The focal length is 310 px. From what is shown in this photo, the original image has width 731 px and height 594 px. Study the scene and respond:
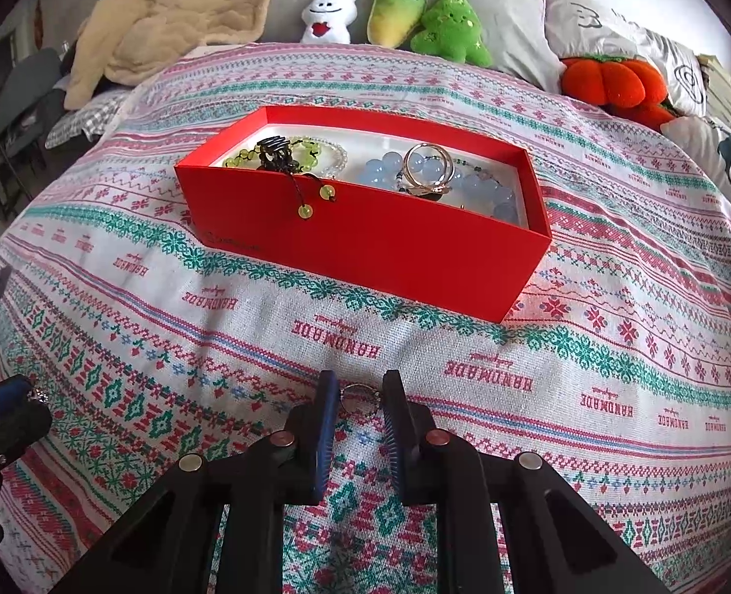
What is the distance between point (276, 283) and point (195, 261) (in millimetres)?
62

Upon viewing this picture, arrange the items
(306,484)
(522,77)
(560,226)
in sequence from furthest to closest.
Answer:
(522,77)
(560,226)
(306,484)

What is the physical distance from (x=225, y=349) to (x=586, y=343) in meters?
0.180

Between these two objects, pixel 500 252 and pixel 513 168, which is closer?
pixel 500 252

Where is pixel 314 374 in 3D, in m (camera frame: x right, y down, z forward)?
(-0.021, 0.032, 0.123)

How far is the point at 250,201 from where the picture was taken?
0.430 feet

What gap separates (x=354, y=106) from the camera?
26.0 cm

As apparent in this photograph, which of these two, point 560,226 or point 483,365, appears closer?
point 483,365

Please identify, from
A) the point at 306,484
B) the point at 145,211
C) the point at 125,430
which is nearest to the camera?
the point at 306,484

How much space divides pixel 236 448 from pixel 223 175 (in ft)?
0.388

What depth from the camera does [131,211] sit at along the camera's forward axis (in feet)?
0.555

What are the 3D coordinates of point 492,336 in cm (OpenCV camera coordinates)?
(5.9, 1.8, 13.1)

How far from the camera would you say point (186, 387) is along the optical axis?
0.116m

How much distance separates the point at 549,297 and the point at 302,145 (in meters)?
0.172

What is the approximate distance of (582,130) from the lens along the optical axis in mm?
285

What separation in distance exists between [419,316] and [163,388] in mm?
125

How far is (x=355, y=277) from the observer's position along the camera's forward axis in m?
0.147

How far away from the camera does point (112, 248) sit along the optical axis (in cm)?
15.4

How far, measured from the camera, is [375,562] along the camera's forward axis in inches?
2.95

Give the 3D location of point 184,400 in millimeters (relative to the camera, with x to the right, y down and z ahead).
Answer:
(-80, 45, 112)

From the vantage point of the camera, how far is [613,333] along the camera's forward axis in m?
0.131

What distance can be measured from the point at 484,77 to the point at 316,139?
0.329 meters

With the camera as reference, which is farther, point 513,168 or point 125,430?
point 513,168
